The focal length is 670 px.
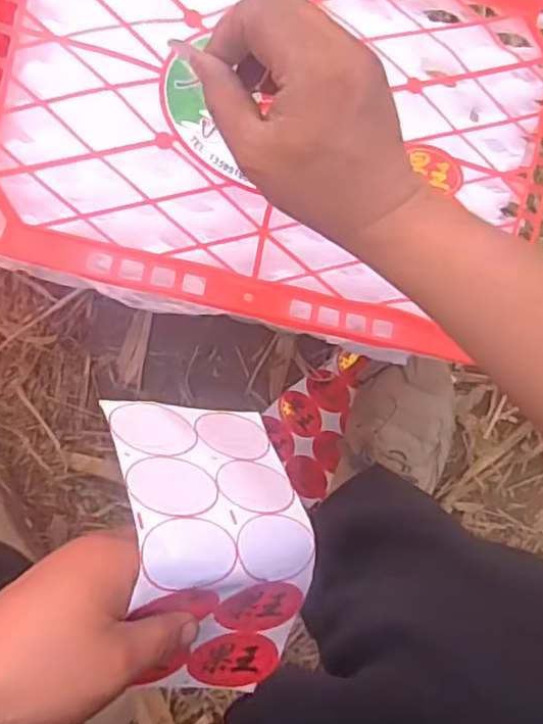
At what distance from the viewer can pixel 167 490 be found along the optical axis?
14.54 inches

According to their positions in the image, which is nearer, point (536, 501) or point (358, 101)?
point (358, 101)

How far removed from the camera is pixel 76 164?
1.439 ft

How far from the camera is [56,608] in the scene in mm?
315

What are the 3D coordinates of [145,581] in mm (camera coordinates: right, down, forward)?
(-63, 109, 341)

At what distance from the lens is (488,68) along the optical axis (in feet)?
1.566

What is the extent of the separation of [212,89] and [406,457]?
0.444 m

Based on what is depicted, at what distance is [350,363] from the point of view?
71.2 cm

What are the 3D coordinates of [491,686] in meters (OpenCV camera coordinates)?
(0.093, 0.136, 0.290)

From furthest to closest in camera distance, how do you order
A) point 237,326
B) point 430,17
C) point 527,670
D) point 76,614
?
1. point 237,326
2. point 430,17
3. point 76,614
4. point 527,670

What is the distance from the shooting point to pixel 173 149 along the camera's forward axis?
448 millimetres

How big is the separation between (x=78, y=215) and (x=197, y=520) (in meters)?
0.215

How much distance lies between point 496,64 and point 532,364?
0.266m

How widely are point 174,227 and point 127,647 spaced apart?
0.869ft

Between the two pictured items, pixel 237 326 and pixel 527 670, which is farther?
pixel 237 326

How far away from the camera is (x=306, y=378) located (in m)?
0.706

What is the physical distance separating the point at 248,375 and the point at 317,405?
3.25 inches

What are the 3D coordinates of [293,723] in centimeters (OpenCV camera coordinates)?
(1.1, 18.4, 35.5)

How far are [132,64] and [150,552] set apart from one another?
0.308m

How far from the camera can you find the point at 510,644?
0.294 m

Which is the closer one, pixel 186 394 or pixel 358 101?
pixel 358 101

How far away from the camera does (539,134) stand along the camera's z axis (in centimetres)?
49.8

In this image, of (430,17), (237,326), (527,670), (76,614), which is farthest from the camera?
(237,326)
